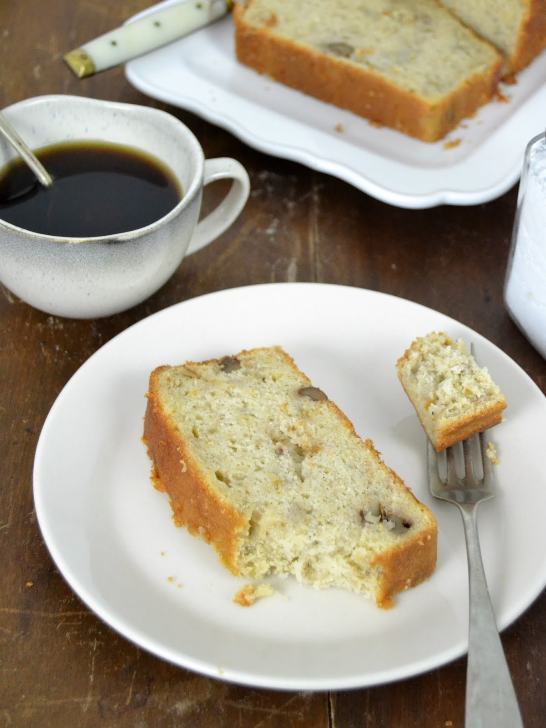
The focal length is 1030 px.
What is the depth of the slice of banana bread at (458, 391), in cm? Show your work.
Endpoints: (427, 334), (477, 433)
Actual size ≈ 4.8 cm
Apparent size = √((477 − 427)² + (433 − 334)²) = 111 px
Distance = focal length × actual size ÷ apparent size = 1030 × 4.8 ÷ 111 = 44.5 cm
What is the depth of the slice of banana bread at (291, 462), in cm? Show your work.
Endpoints: (160, 366), (388, 607)
Actual size ≈ 13.4 cm
Apparent size = √((388 − 160)² + (607 − 366)²) = 332 px
Distance = focal length × actual size ÷ apparent size = 1030 × 13.4 ÷ 332 = 41.6 cm
